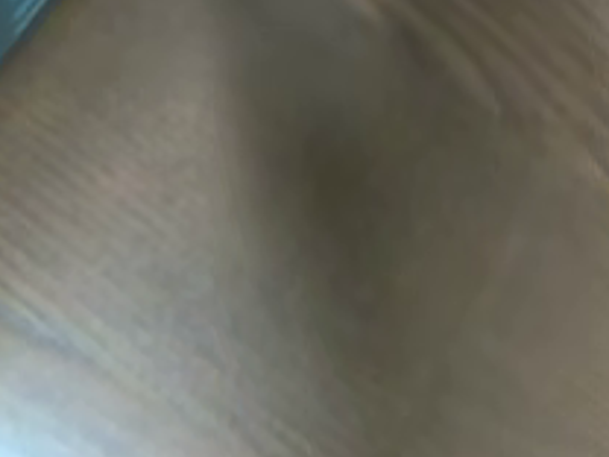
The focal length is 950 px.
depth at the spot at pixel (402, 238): 0.399 m.
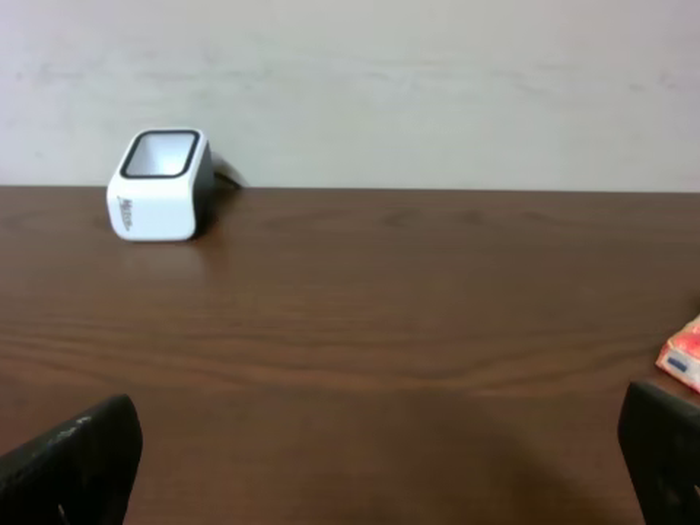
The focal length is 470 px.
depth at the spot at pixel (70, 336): 0.384 m.
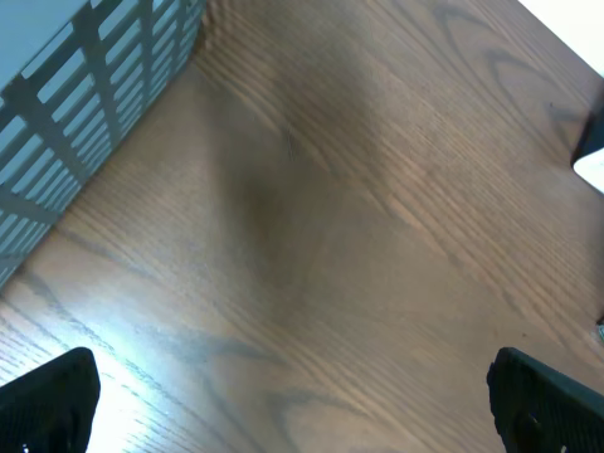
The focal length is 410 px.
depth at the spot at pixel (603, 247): 0.510 m.
